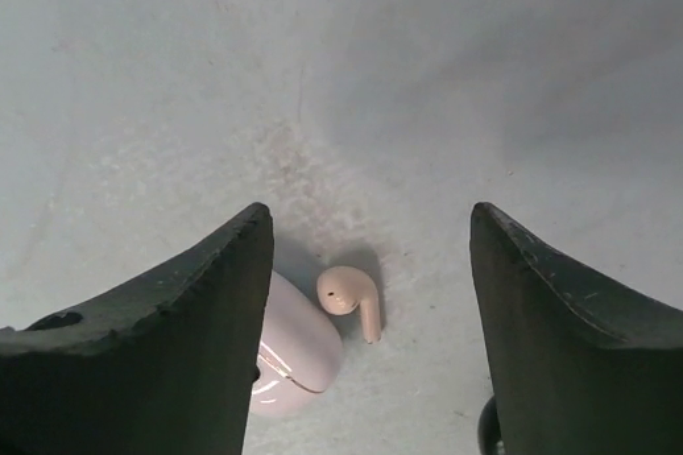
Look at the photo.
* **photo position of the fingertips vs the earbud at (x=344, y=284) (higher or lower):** higher
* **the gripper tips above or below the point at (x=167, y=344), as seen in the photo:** above
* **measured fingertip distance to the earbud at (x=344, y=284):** 1.7in
